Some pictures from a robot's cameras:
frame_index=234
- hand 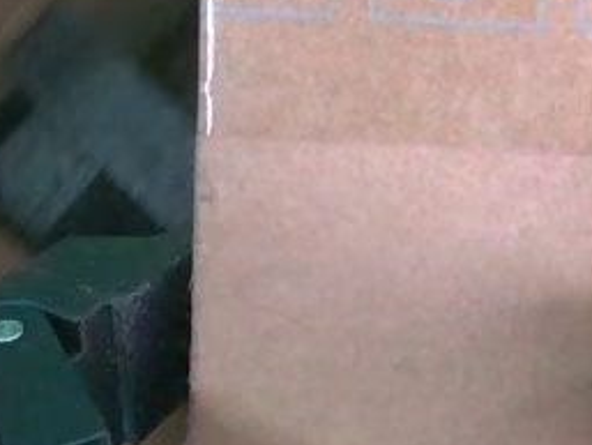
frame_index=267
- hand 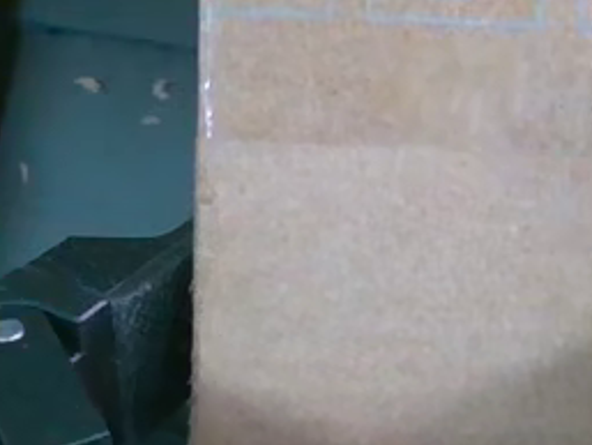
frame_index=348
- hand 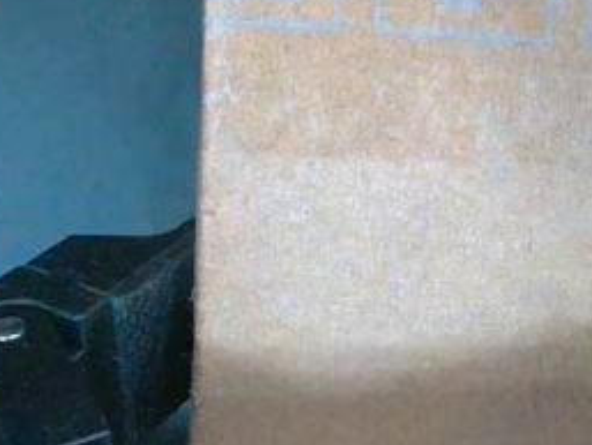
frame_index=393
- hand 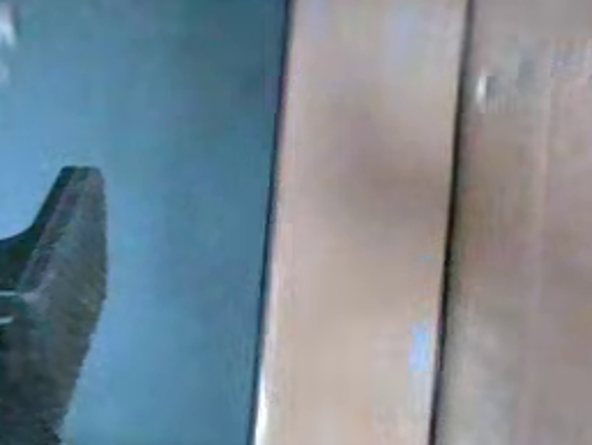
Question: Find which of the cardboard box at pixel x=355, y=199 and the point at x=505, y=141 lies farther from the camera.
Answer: cardboard box at pixel x=355, y=199

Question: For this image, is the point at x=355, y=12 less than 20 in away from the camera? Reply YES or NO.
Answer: YES

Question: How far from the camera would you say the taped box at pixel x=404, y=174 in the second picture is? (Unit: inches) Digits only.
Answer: 4.7

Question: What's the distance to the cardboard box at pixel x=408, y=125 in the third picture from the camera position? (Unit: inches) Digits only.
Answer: 4.7

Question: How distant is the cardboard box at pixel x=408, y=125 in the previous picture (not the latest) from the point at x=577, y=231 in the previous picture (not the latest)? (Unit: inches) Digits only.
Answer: 1.0

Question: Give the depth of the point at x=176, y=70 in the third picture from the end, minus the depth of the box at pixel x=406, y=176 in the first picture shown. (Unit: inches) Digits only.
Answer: 14.5

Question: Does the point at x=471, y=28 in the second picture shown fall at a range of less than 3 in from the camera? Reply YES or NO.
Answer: NO

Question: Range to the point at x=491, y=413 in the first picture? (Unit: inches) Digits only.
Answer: 4.9

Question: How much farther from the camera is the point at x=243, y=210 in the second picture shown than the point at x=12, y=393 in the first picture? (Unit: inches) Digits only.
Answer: 0.8

